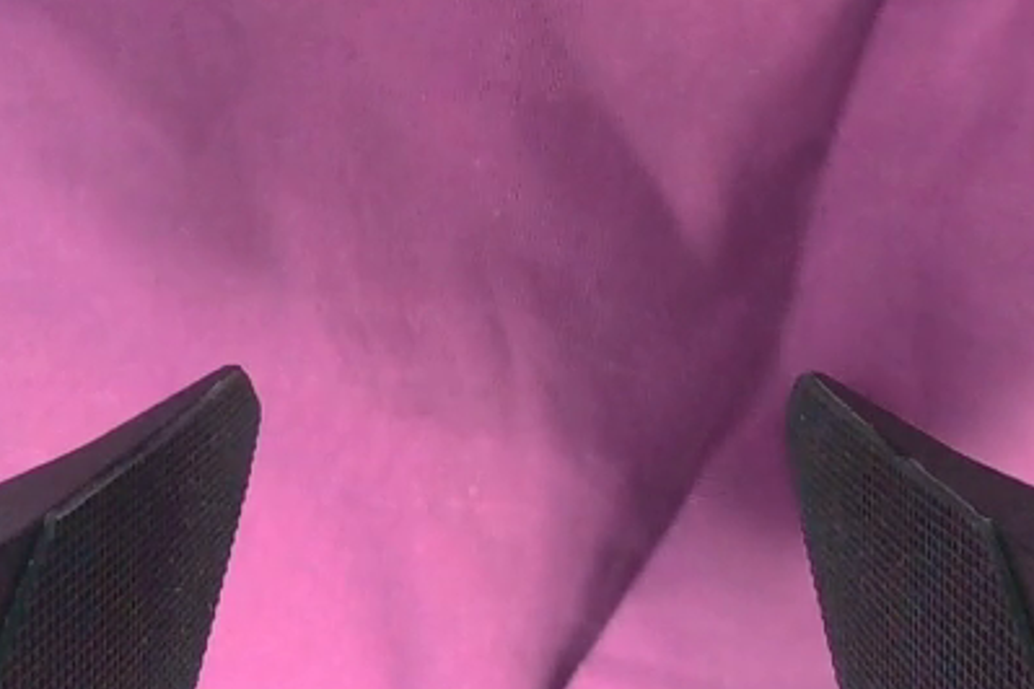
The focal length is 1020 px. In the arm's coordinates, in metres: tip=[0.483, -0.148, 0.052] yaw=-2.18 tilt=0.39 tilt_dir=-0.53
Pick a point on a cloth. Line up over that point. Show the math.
Cloth: pixel (529, 40)
Where the gripper would land: (528, 288)
Error right in the picture ≈ 0.000 m
Error up in the picture ≈ 0.045 m
Picture right, in the arm's axes = (cos(yaw), sin(yaw)) = (cos(-2.18), sin(-2.18)) = (-0.572, -0.820)
Picture up, in the arm's axes = (-sin(yaw), cos(yaw)) = (0.820, -0.572)
Move = error right · picture right + error up · picture up = 0.000 · (-0.572, -0.820) + 0.045 · (0.820, -0.572) = (0.037, -0.026) m
New position = tip + move = (0.483, -0.148) + (0.037, -0.026) = (0.520, -0.174) m
Distance to move = √(0.037² + (-0.026)²) = 0.045 m
Lined up already (within 0.02 m)? 0.045 ≥ 0.02, so no
